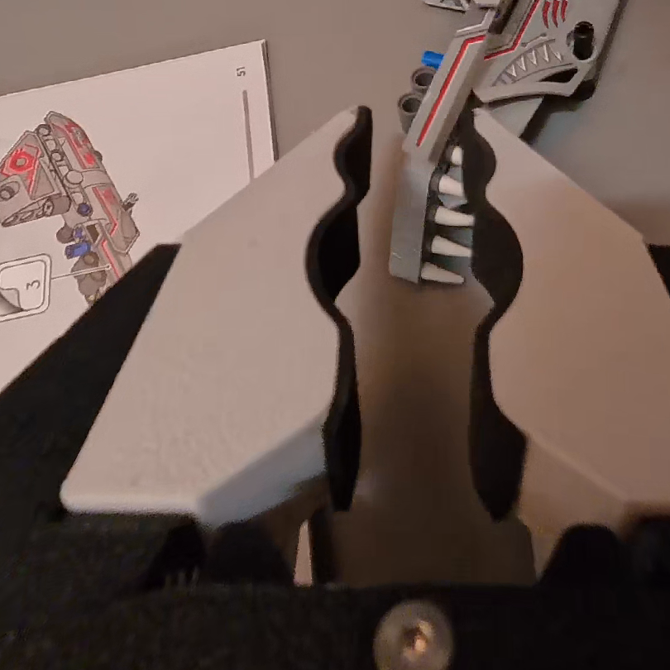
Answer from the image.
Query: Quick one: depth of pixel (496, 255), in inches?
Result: 3.9 inches.
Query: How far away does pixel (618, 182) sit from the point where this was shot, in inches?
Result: 6.2 inches.
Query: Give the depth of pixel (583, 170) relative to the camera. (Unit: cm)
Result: 16.0 centimetres.
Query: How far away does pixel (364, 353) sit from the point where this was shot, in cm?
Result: 16.6 centimetres.
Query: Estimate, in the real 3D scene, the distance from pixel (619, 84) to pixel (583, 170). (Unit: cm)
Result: 2.8 centimetres.
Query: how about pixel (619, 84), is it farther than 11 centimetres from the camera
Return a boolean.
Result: True
